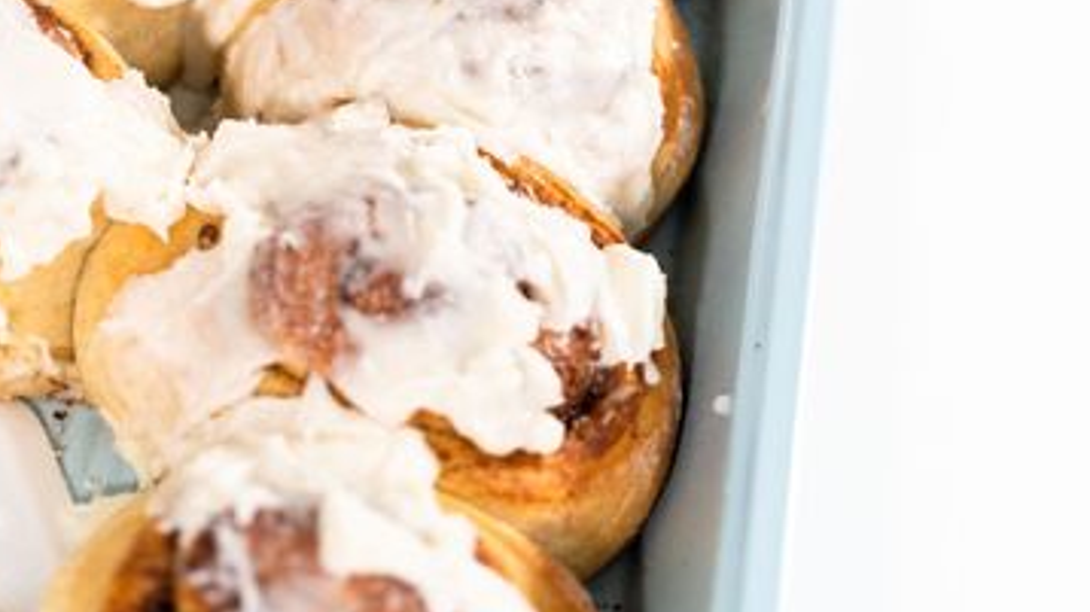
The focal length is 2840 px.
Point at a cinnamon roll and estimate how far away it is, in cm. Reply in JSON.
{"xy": [397, 321], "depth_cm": 41.8}
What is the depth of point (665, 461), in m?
0.440
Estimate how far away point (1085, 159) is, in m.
0.531
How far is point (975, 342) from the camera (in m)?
0.501
